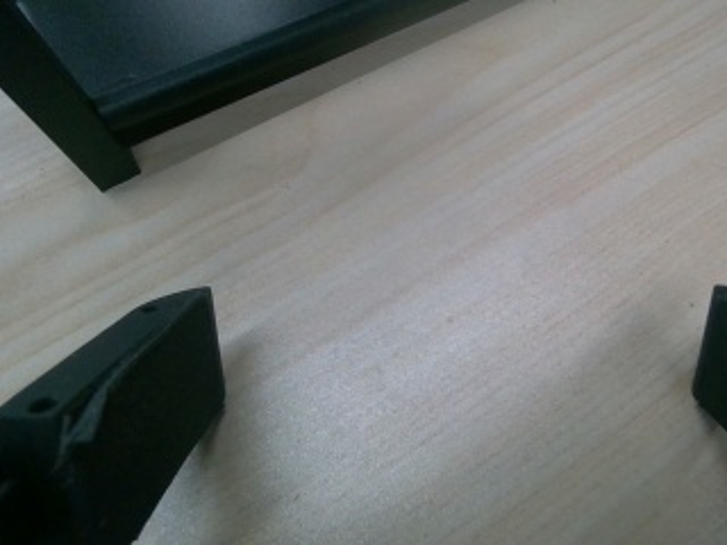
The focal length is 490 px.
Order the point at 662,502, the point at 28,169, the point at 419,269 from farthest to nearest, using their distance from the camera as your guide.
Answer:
the point at 28,169 > the point at 419,269 > the point at 662,502

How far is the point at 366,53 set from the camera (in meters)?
0.142

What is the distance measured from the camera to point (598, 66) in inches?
5.27

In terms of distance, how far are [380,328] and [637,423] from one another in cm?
5.5

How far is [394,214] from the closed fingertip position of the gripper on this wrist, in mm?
25

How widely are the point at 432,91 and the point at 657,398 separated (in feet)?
0.308

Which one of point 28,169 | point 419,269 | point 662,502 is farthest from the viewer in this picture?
point 28,169

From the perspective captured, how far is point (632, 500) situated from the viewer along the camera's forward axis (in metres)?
0.087

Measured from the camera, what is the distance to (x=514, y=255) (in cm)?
11.0

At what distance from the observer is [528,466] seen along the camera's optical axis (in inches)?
3.58

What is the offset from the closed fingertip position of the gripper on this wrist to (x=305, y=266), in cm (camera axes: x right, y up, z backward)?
(-3.3, 0.9, -0.1)

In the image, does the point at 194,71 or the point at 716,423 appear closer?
the point at 716,423

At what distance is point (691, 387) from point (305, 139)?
0.348ft

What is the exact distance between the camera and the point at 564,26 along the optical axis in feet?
0.467

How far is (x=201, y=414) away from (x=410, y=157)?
77 mm

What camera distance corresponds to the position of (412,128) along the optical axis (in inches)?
5.07

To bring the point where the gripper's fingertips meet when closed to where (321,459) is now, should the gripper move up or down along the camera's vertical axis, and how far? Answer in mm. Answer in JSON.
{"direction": "down", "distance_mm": 28}

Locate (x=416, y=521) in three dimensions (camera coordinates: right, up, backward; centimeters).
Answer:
(1.0, -4.5, -8.9)

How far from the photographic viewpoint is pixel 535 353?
0.329 feet

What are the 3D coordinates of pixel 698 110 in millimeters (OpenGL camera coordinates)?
(90, 44, -124)

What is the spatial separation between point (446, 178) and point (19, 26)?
0.087 m

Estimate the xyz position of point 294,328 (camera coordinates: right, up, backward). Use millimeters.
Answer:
(-15, -12, -107)

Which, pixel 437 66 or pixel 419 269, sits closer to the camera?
pixel 419 269

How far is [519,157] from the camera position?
0.122 m

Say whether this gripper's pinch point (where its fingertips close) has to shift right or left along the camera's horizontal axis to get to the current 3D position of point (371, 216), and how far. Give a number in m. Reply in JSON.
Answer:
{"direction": "left", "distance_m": 0.018}
